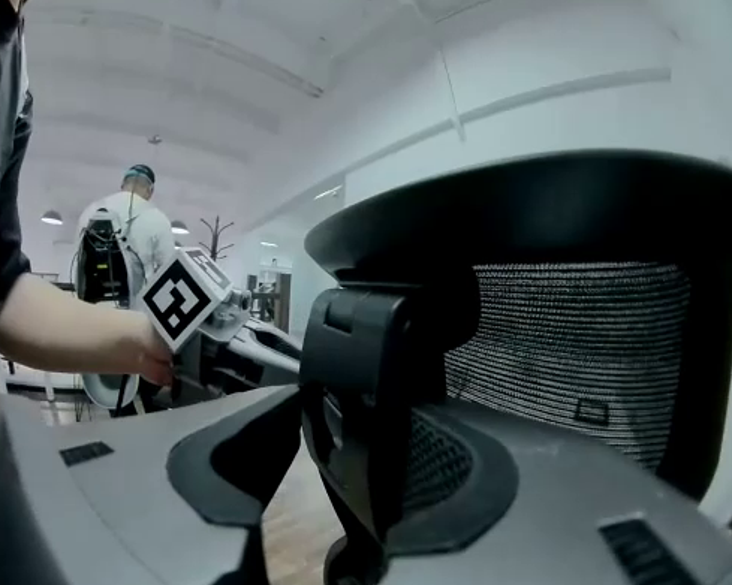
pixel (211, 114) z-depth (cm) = 227
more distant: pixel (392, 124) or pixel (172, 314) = pixel (392, 124)
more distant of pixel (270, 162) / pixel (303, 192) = pixel (270, 162)
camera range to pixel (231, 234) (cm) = 401
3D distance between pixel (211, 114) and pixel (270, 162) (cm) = 117
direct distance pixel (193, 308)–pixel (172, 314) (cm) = 2
